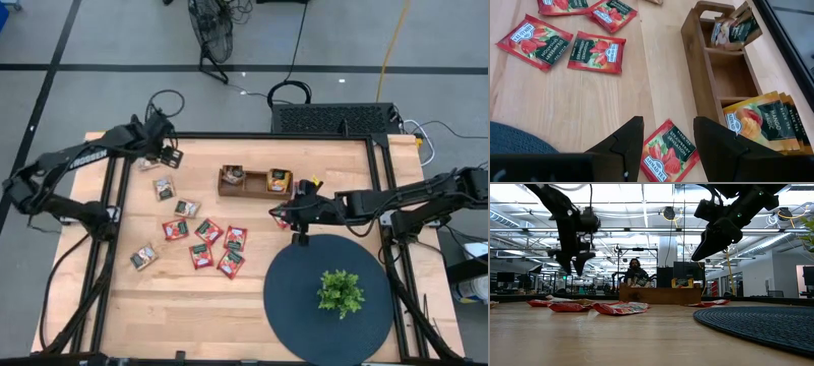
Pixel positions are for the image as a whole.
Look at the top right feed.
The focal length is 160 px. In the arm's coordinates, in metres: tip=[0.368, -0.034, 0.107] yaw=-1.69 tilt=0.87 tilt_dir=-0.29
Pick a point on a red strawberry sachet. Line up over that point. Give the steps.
Red strawberry sachet: pixel (668, 152)
Where the gripper would land: (643, 147)
Offset right in the image: about 0.031 m
Offset up in the image: about -0.005 m
Image right, in the arm's axes = (cos(yaw), sin(yaw)) = (cos(-1.69), sin(-1.69)) = (-0.119, -0.993)
Image up, in the arm's axes = (-sin(yaw), cos(yaw)) = (0.993, -0.119)
Move = offset right * image right + offset up * image up = 0.031 * (-0.119, -0.993) + (-0.005) * (0.993, -0.119) = (-0.009, -0.030) m
Goal = tip + move = (0.368, -0.034) + (-0.009, -0.030) = (0.359, -0.064) m
Length of the move = sqrt((-0.009)^2 + (-0.030)^2) = 0.031 m
Lined up before moving (within 0.02 m)? 0.031 >= 0.02, so no
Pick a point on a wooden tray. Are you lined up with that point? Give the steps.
Wooden tray: pixel (711, 76)
Where the gripper would land: (643, 147)
Offset right in the image: about 0.081 m
Offset up in the image: about 0.086 m
Image right, in the arm's axes = (cos(yaw), sin(yaw)) = (cos(-1.69), sin(-1.69)) = (-0.119, -0.993)
Image up, in the arm's axes = (-sin(yaw), cos(yaw)) = (0.993, -0.119)
Move = offset right * image right + offset up * image up = 0.081 * (-0.119, -0.993) + 0.086 * (0.993, -0.119) = (0.076, -0.091) m
Goal = tip + move = (0.368, -0.034) + (0.076, -0.091) = (0.444, -0.125) m
Length of the move = sqrt(0.076^2 + (-0.091)^2) = 0.119 m
Lined up (within 0.02 m)? 0.119 >= 0.02, so no
